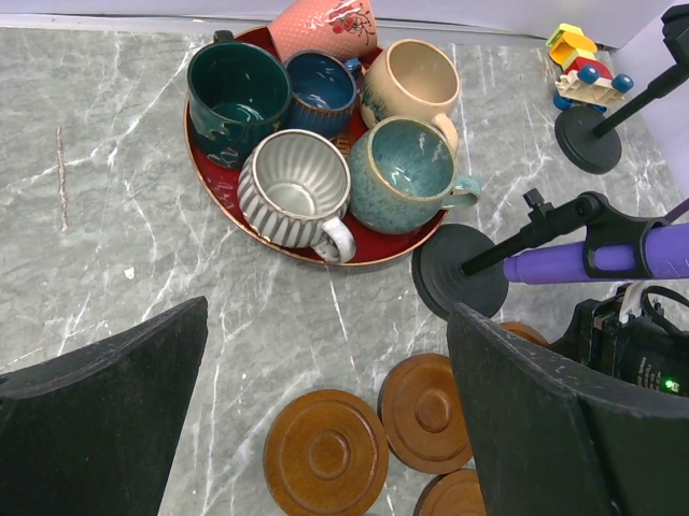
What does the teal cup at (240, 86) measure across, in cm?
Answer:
8.8 cm
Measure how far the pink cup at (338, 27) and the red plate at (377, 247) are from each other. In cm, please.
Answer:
23.0 cm
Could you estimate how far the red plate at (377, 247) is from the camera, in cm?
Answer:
43.9 cm
